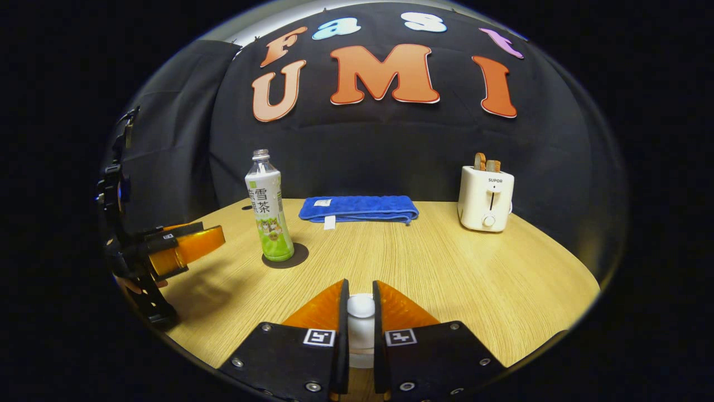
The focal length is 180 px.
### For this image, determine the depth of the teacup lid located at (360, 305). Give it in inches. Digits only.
4.3

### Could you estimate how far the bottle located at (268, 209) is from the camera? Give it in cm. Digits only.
27.0

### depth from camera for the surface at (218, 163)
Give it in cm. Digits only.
75.4

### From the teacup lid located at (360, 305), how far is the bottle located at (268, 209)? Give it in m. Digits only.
0.231

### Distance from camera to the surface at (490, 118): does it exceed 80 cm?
no

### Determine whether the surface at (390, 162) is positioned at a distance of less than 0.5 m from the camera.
no

